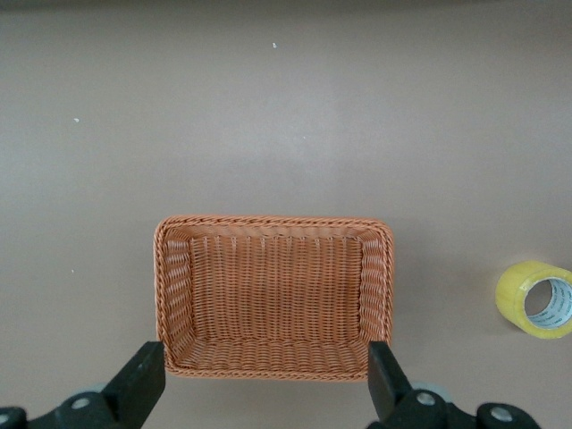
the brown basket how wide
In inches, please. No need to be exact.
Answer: 9 in
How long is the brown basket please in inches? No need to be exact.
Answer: 13 in
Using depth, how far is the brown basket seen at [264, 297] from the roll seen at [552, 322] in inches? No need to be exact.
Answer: 18 in
